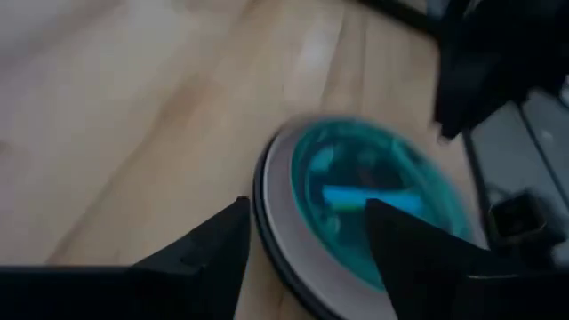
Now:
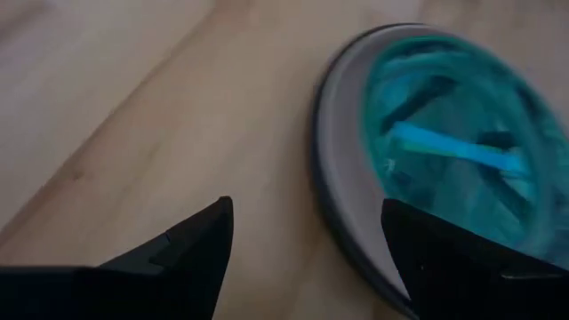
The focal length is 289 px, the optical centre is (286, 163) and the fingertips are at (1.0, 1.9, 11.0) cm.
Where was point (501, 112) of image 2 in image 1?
[397, 165]
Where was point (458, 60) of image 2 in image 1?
[358, 132]
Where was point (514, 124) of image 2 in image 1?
[407, 172]
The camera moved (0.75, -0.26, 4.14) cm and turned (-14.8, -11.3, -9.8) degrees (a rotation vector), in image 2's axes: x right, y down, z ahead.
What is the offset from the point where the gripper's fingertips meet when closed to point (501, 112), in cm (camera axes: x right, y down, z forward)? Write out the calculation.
Match in image 1: (397, 165)
Lens distortion: small, but the shift is too small to rely on once the turn is undone
Depth ≈ 19.6 cm
Right of the camera ≈ 14.8 cm
Down from the camera ≈ -3.5 cm
Offset = (right, down, depth) − fingertips = (14.8, -3.5, 19.6) − (1.0, 1.9, 11.0) = (13.8, -5.4, 8.6) cm
Would closing now pinch that exact spot? no
